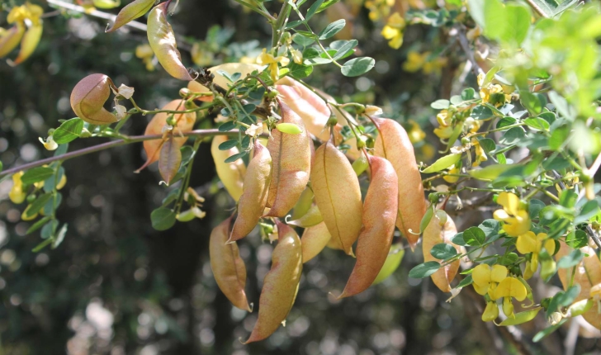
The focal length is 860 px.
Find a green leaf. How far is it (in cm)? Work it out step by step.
Location: (489, 172)
Edges: (470, 175), (514, 166)
Apparent size = √((514 - 470)² + (175 - 166)²) = 45 px
Actual size ≈ 1.8 cm
Distance = focal length · actual size / apparent size = 860 · 1.8 / 45 = 34.4 cm
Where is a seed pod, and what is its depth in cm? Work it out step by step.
Location: (376, 225)
Edges: (361, 291), (389, 163)
Apparent size = √((389 - 361)² + (291 - 163)²) = 131 px
Actual size ≈ 6.4 cm
Distance = focal length · actual size / apparent size = 860 · 6.4 / 131 = 42.0 cm
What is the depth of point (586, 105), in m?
0.295
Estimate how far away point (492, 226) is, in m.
0.435
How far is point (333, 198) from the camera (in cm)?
41.7
